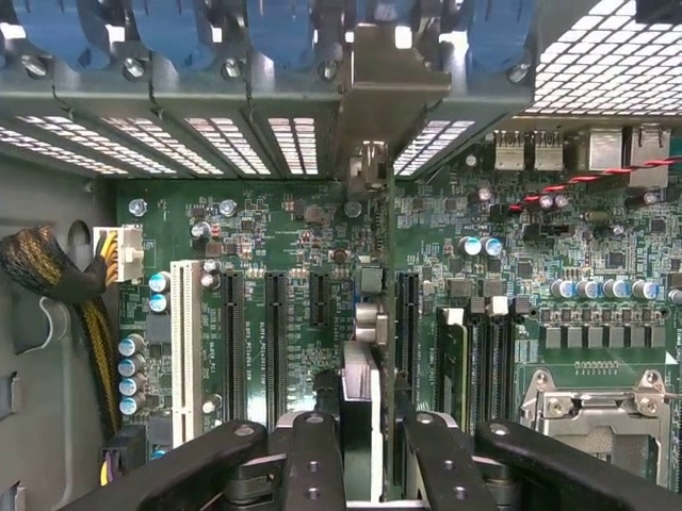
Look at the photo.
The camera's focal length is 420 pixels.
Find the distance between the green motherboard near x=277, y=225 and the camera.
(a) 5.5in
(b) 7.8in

b

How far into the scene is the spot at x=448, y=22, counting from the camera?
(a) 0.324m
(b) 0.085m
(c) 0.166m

b

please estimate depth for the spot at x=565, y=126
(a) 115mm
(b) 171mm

b

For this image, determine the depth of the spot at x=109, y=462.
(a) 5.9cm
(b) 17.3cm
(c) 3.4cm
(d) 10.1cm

b

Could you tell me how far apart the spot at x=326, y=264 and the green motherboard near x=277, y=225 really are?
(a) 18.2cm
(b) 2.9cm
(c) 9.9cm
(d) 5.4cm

b

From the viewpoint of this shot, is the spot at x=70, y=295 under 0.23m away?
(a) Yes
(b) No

a

